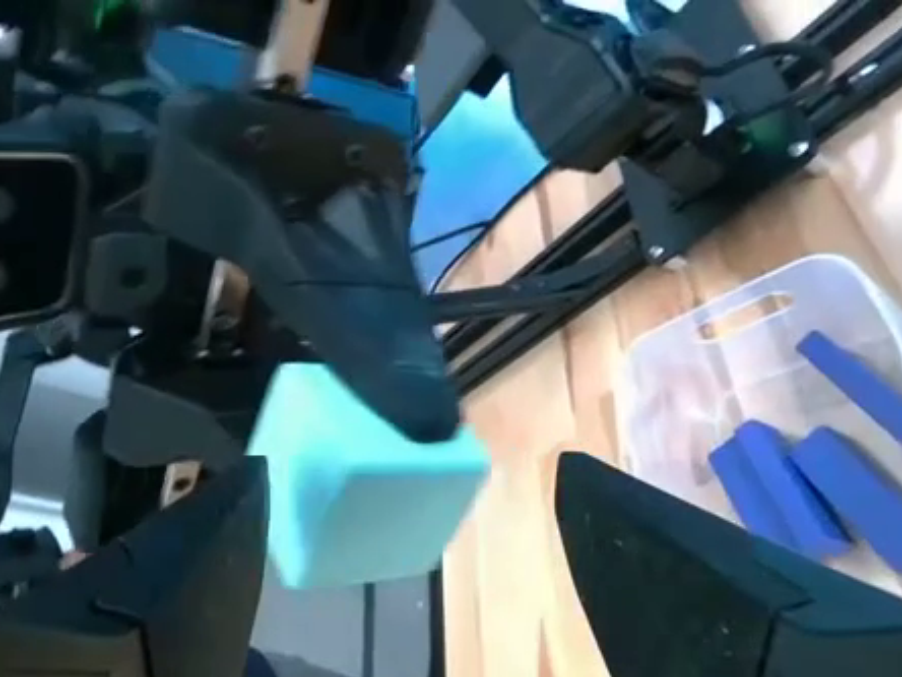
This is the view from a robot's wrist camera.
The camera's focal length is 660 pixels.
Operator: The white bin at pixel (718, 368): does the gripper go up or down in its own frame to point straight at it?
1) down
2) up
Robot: 1
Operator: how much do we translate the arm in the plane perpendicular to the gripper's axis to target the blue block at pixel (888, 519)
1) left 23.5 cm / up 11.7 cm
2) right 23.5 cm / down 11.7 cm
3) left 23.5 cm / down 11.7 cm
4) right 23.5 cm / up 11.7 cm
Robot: 2
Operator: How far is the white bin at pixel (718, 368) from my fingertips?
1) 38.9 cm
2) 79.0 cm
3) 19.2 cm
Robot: 1
